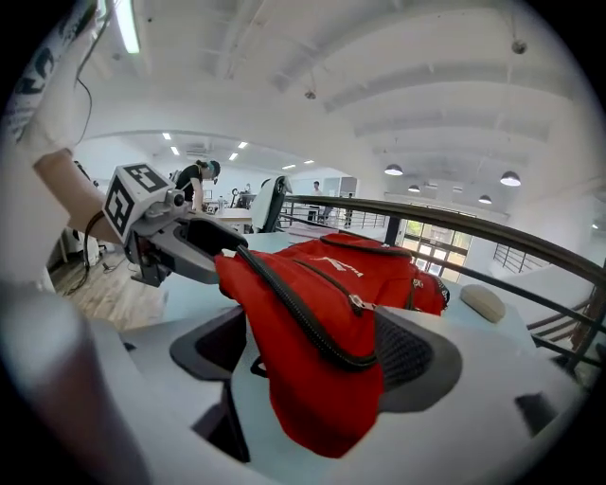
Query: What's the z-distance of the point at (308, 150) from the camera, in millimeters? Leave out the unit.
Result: 3777
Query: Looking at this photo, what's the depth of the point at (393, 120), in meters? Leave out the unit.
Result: 2.949
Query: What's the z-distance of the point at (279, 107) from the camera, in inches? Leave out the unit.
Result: 106.5
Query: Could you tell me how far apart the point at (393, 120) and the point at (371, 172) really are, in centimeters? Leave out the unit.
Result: 279.1
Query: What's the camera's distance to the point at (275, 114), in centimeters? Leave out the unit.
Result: 275.2
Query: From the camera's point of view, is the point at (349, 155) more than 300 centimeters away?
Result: yes
